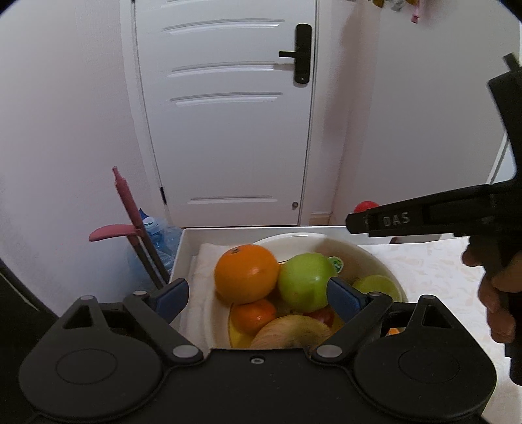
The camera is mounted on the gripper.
Is the large orange seen at (x=245, y=273) narrow enough to fit between the fingers when they open to 11 cm? yes
So if the red fruit seen at (x=325, y=314) were to go to where the green apple seen at (x=303, y=279) is, what's that move in the camera's left/right, up/down and forward/back? Give it in centimetres. left: 2.3 cm, then up: 3.5 cm, then back: 0.9 cm
Which way along the image's horizontal axis does the red fruit seen at (x=325, y=314) need to go to meet the large orange seen at (x=245, y=273)? Reply with left or right. left
To end up at the large orange seen at (x=245, y=273), should the white bowl seen at (x=361, y=264) be nudged left or right? left
